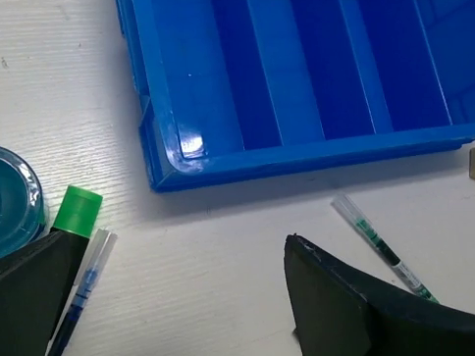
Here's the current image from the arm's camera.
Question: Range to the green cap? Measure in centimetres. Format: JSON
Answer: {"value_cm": 26.9}

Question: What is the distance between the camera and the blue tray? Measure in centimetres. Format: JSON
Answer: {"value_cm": 34.9}

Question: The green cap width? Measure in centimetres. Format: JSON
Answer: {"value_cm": 2.5}

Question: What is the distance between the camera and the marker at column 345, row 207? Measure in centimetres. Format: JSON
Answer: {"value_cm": 34.7}

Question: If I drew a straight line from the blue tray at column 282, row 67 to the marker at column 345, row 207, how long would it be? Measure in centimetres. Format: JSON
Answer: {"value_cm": 14.0}

